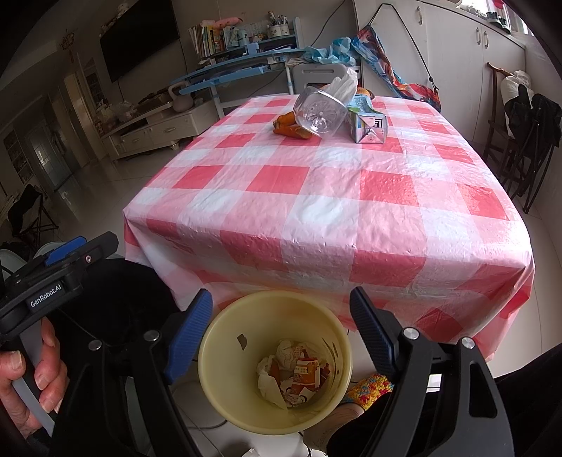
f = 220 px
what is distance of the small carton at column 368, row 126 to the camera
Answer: Its depth is about 237 millimeters.
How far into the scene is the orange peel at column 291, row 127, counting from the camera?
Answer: Around 286 millimeters.
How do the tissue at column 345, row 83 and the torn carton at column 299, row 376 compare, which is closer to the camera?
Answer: The tissue is closer to the camera.
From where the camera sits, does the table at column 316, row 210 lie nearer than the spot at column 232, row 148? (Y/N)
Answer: Y.
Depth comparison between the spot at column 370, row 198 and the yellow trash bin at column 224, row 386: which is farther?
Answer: The farther one is the yellow trash bin at column 224, row 386.
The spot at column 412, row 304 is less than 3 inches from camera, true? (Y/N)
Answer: N.
